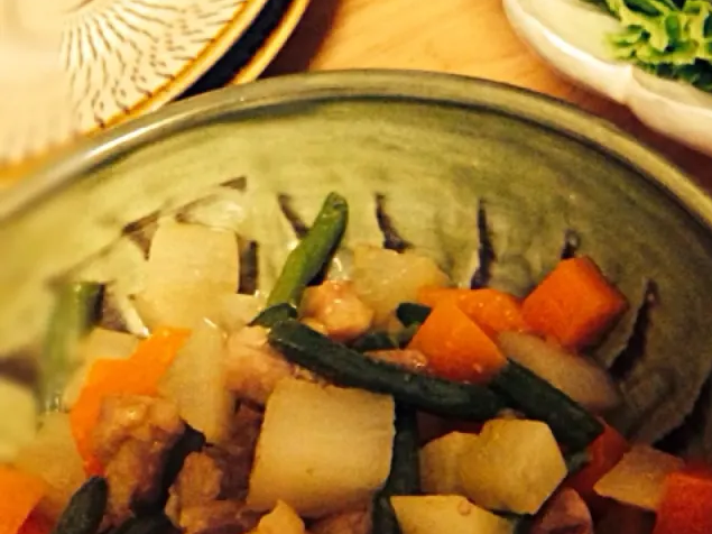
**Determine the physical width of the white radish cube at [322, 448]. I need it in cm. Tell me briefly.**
Just about 2.6 cm.

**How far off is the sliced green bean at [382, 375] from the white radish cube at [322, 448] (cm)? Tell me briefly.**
About 1.7 cm, straight-line.

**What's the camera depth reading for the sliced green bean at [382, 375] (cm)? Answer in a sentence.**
The camera is 32.5 cm from the sliced green bean at [382, 375].

